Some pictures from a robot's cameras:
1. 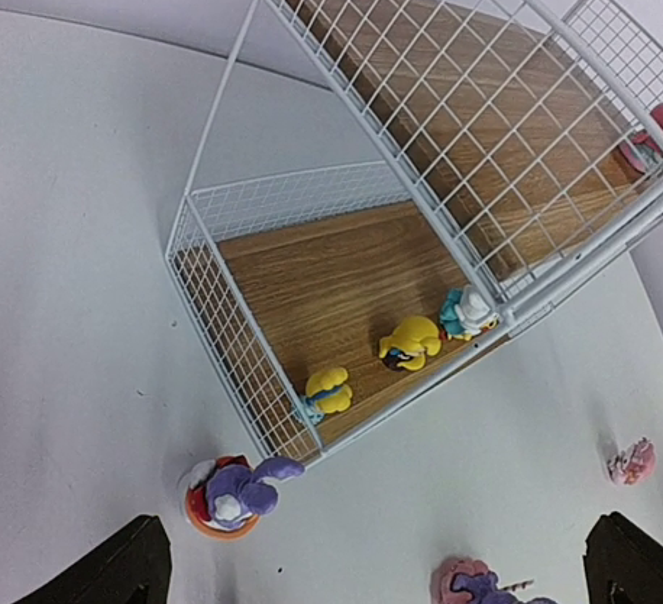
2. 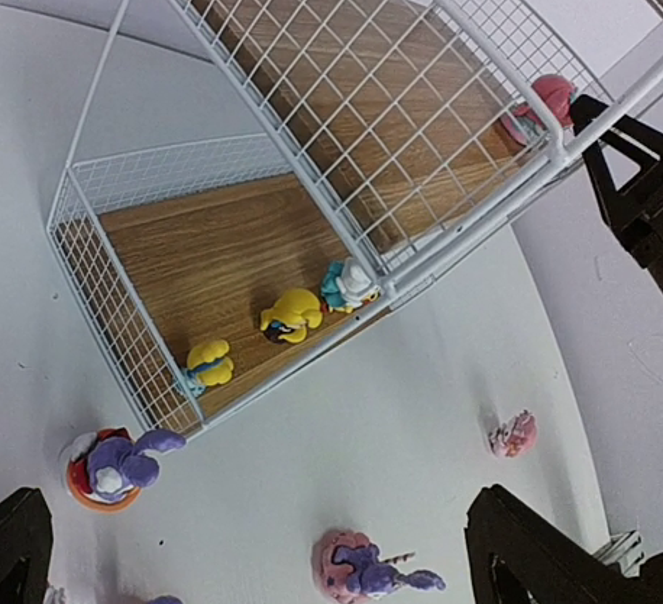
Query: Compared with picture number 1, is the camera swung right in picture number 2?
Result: Yes.
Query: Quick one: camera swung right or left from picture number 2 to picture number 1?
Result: Left.
